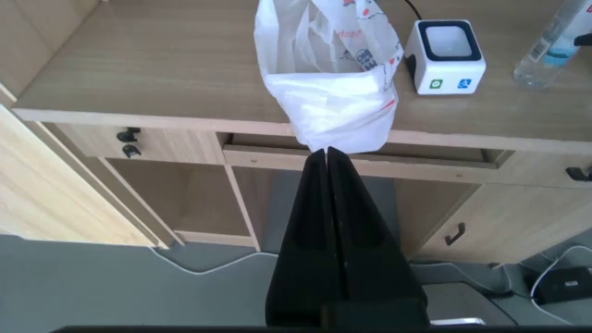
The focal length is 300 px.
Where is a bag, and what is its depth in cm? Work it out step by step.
Position in the image: (329, 83)
Opposite edges: (262, 76), (393, 76)
Apparent size = 393 − 262 = 131 px
Real size ≈ 16.4 cm
Depth = focal length × real size ÷ apparent size = 300 × 16.4 ÷ 131 = 37.6 cm
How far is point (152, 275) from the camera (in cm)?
97.1
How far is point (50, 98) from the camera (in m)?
0.462
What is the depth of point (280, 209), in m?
1.088
